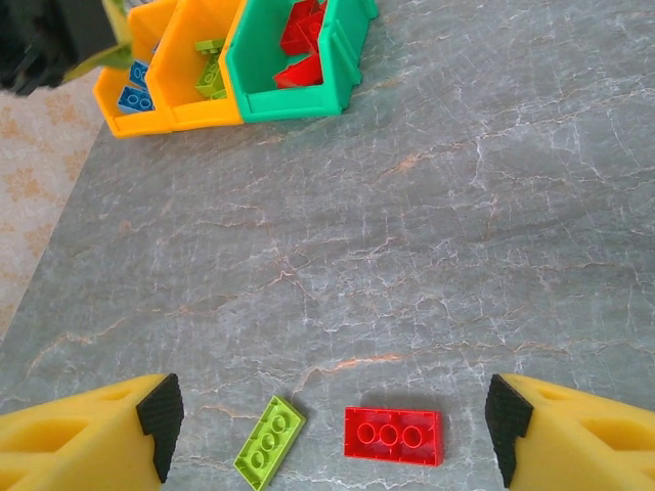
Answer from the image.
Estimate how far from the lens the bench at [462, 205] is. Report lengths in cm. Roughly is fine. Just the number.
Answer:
32
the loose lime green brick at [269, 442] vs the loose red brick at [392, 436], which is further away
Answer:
loose lime green brick
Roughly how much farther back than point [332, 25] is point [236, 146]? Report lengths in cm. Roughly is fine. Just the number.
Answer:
12
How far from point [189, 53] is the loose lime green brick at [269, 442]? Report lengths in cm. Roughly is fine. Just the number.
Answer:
46
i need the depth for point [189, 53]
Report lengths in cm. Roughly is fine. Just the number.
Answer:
50
